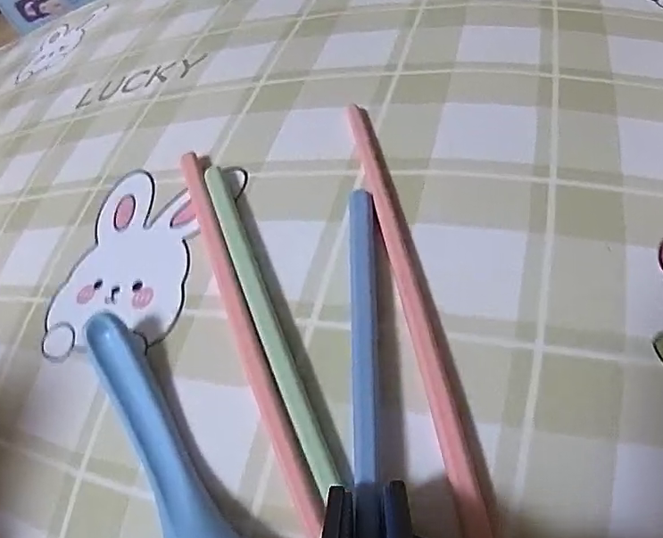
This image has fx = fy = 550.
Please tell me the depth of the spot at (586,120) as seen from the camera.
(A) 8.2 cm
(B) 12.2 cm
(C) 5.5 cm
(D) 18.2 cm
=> D
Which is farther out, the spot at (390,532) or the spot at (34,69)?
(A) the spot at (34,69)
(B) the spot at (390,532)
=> A
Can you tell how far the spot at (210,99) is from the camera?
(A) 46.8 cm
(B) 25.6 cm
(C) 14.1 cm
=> B
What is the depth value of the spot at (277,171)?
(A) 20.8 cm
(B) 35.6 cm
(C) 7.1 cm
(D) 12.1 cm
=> A
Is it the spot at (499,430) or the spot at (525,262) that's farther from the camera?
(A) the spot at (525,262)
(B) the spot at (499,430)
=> A
